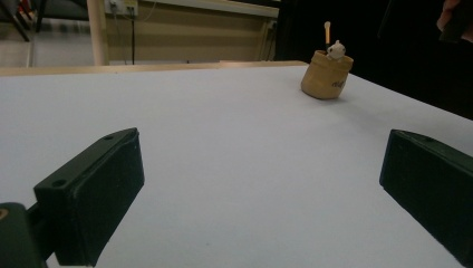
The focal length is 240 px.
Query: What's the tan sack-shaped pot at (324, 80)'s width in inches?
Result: 3.0
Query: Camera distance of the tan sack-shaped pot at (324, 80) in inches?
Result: 17.4
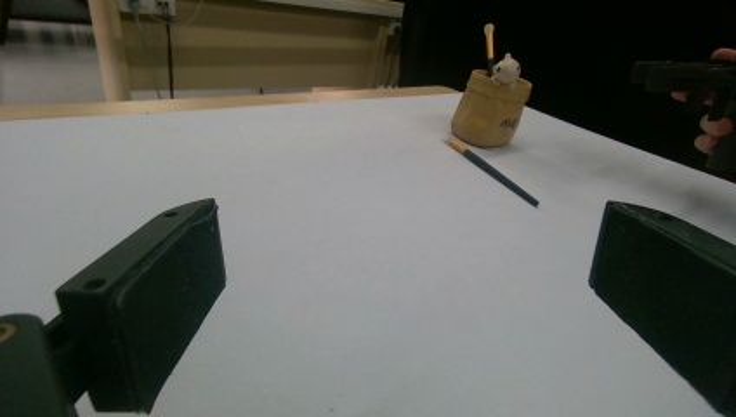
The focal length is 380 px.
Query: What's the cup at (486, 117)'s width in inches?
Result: 2.9
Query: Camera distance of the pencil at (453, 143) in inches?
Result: 17.0
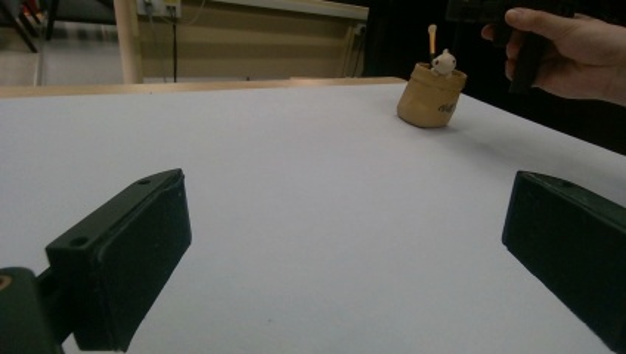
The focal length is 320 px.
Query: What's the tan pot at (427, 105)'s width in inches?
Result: 3.0
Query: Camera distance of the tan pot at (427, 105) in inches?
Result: 17.3
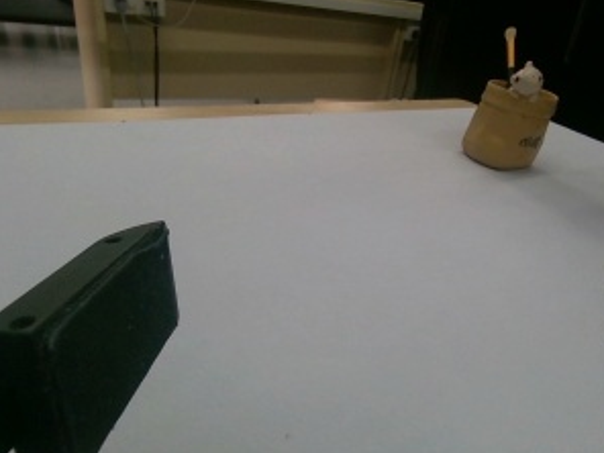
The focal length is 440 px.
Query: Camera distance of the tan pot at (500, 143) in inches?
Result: 17.5
